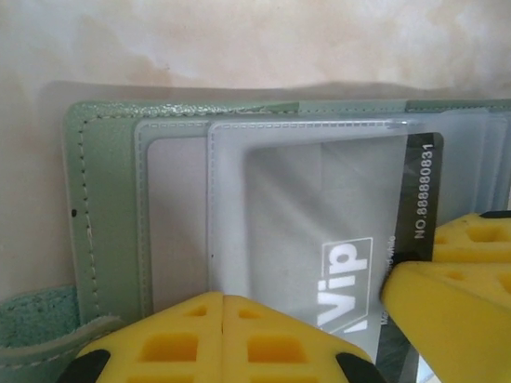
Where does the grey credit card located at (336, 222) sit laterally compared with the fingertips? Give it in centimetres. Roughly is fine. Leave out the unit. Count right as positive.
+3
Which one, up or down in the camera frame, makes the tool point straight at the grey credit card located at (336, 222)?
up
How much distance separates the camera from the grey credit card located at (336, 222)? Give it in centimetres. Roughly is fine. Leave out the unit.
10
